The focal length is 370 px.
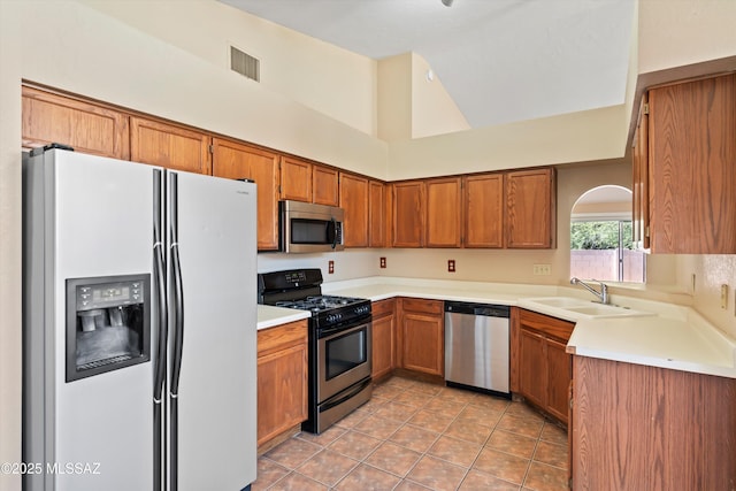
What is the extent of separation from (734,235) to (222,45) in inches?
131

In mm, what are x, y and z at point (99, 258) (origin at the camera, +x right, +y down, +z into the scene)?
(-1024, 48, 1424)

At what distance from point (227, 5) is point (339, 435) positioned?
3.39 meters

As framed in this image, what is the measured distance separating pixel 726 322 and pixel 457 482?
161cm

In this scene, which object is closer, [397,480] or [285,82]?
[397,480]

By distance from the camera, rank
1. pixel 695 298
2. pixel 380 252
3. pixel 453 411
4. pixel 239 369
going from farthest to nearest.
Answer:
pixel 380 252, pixel 453 411, pixel 695 298, pixel 239 369

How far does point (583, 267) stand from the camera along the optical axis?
4156 mm

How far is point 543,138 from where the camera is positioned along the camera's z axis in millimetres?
3451

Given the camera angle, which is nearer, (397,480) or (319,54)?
(397,480)

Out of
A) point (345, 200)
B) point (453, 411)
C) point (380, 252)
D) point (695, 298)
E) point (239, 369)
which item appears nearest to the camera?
point (239, 369)

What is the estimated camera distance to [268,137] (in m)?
2.80

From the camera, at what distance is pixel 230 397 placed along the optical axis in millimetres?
1946

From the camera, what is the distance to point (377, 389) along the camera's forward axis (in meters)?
3.58

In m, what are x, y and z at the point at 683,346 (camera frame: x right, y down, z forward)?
(1.52, 0.49, 1.80)

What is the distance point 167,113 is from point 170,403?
61.6 inches

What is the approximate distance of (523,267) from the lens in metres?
3.79

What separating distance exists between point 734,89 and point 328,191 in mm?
2681

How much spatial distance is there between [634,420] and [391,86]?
401 cm

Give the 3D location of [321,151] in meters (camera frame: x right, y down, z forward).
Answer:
(-0.41, -0.84, 3.32)

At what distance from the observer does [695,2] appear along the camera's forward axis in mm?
1442

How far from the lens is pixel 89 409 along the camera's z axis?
1.40 m

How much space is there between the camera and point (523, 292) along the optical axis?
375cm

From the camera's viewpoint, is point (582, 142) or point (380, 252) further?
point (380, 252)
